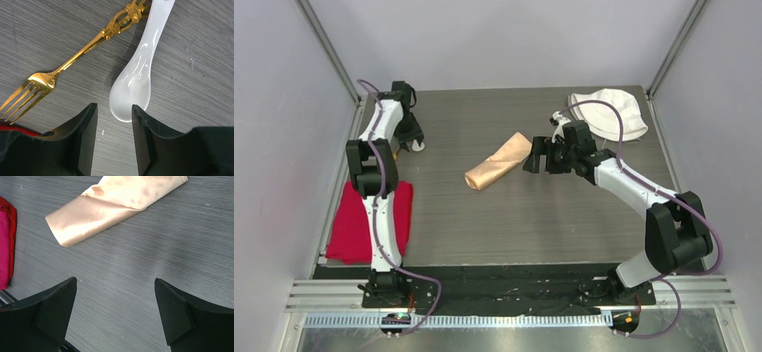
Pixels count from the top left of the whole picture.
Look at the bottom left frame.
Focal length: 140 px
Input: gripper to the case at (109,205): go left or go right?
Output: left
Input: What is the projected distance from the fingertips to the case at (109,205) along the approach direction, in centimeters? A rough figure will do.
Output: 15
